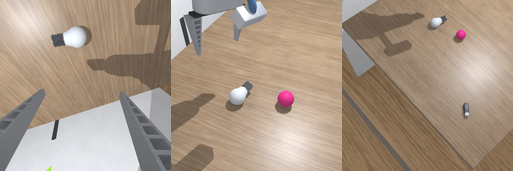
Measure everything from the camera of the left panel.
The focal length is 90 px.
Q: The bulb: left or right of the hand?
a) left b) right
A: a
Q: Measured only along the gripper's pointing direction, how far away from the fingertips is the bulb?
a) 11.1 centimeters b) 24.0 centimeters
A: a
